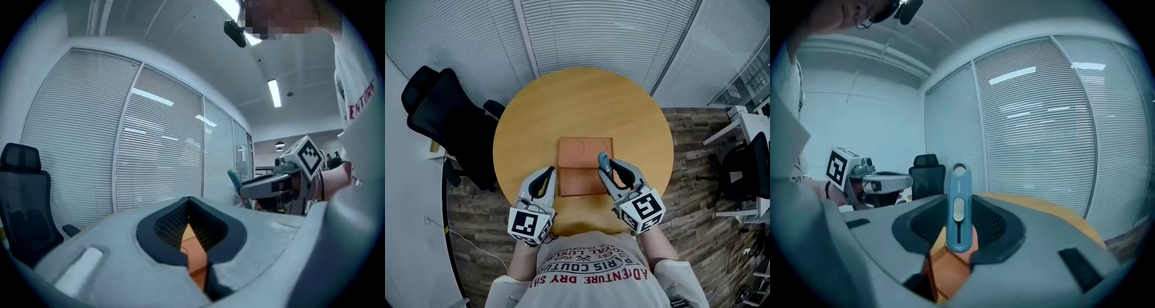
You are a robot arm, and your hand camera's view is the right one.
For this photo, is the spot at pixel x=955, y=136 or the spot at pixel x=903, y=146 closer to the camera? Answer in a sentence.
The spot at pixel x=955, y=136 is nearer the lens.
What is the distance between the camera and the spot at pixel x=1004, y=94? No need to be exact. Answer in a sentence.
Its depth is about 77 cm.
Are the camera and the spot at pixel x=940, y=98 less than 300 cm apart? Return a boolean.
true
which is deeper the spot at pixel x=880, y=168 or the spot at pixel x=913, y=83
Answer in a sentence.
I'd go with the spot at pixel x=913, y=83.
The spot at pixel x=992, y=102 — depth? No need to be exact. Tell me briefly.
Roughly 86 cm from the viewpoint.
